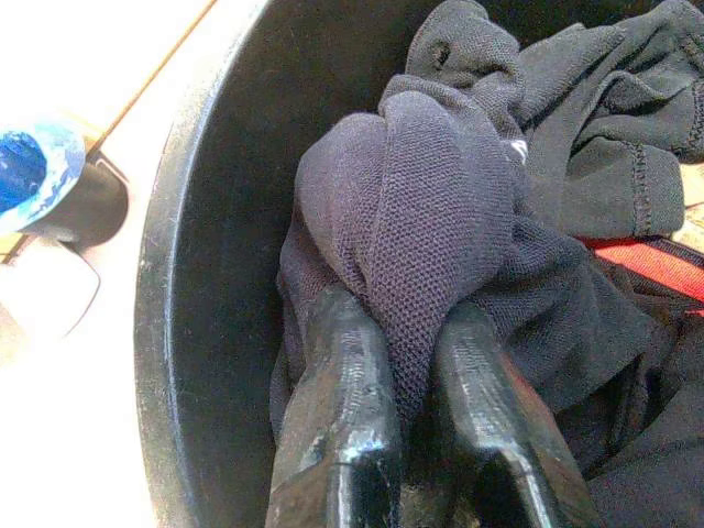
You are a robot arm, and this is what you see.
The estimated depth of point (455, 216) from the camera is 8.2 cm.
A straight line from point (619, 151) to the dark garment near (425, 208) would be 17.0 cm long.
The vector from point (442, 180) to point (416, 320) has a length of 2.9 cm.
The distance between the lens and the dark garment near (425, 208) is 8.1 cm.
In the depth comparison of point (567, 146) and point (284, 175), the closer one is point (284, 175).
